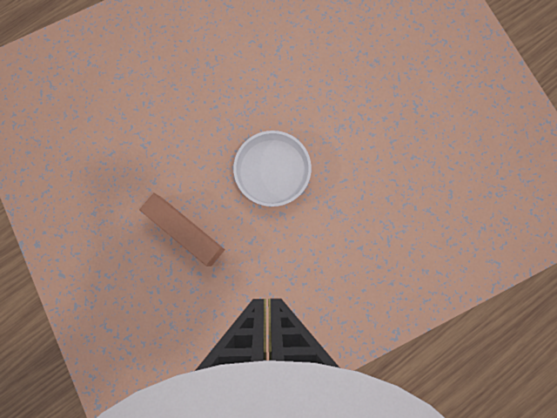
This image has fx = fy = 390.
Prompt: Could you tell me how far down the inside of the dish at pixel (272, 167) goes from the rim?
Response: 10 millimetres

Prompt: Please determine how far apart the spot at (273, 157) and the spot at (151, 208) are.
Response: 105 millimetres

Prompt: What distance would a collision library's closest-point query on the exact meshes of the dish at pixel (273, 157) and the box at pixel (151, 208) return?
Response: 43 millimetres

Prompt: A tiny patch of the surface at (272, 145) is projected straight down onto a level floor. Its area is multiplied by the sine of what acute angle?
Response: 90 deg

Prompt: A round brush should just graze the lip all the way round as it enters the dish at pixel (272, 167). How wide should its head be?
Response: 57 millimetres

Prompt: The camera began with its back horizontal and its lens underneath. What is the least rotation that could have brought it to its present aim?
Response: 9 deg

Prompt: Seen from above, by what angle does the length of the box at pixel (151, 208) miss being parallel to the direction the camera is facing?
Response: 46 deg

